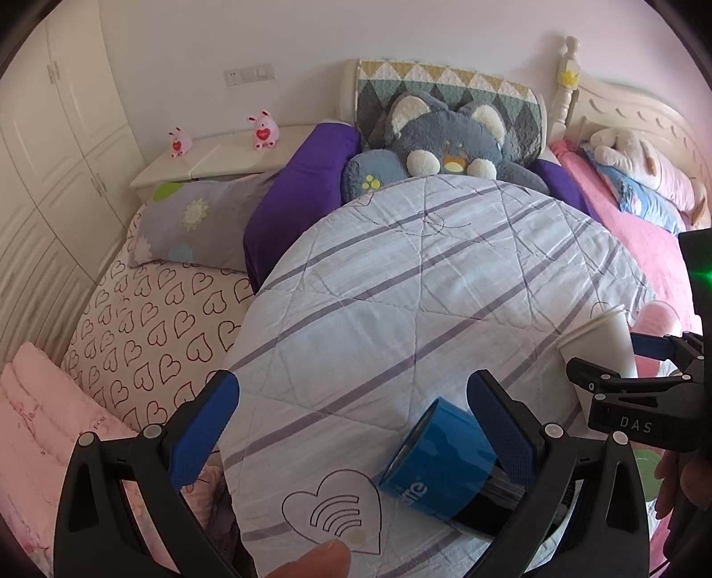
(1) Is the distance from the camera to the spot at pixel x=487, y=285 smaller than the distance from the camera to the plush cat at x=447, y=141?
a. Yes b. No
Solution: a. Yes
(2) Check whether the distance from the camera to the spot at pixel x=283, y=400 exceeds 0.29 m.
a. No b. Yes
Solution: a. No
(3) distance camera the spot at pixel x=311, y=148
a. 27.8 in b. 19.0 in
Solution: a. 27.8 in
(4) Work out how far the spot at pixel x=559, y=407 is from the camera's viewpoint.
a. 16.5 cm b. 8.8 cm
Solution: a. 16.5 cm
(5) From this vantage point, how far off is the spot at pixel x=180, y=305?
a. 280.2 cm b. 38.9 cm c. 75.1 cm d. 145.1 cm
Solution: c. 75.1 cm
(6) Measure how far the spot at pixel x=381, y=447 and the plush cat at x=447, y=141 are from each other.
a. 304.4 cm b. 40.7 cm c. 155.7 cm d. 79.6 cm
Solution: d. 79.6 cm
